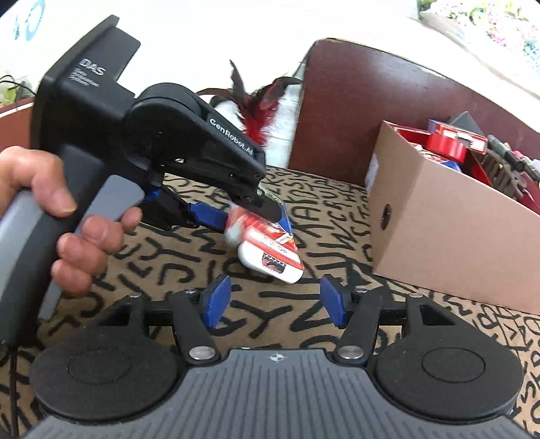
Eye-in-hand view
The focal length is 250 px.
depth difference (the carton at (270, 250) farther than the spot at pixel (189, 335)) (cm)	12.6
depth difference (the spot at pixel (375, 75) farther than the container at (449, 223)) (cm)	17.7
depth difference (the spot at pixel (290, 126) farther than the spot at pixel (344, 82)) (cm)	7.5
depth to the spot at pixel (452, 44) (cm)	29.9
the carton at (270, 250)–the container at (449, 223) distance (cm)	16.1
